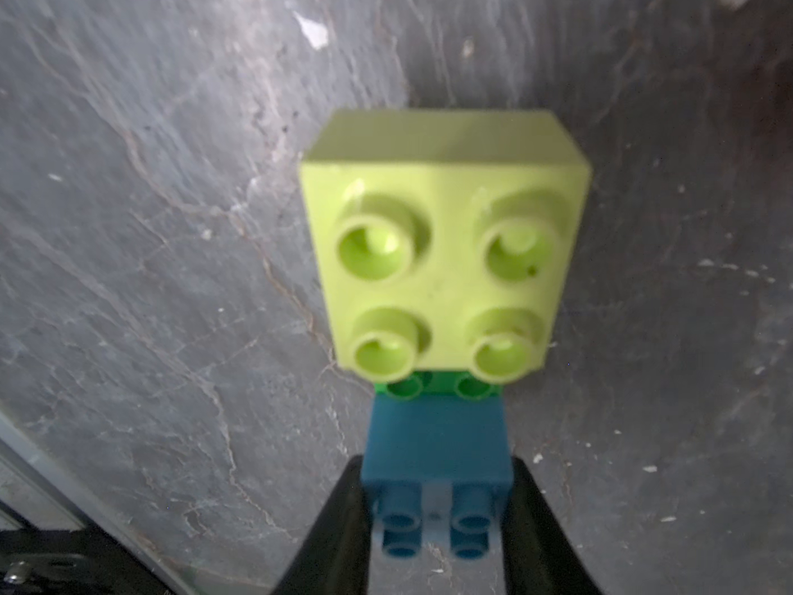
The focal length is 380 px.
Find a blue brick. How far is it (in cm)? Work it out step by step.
Pixel: (438, 455)
Opposite edges: (361, 475), (512, 478)
Span in the image = sqrt((512 - 361)**2 + (478 - 475)**2) = 151 px
Actual span ~ 3.1 cm
Distance from the camera = focal length * actual span / span in the image = 380 * 3.1 / 151 = 7.8 cm
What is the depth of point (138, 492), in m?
0.163
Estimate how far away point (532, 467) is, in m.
0.152
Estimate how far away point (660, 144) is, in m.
0.078
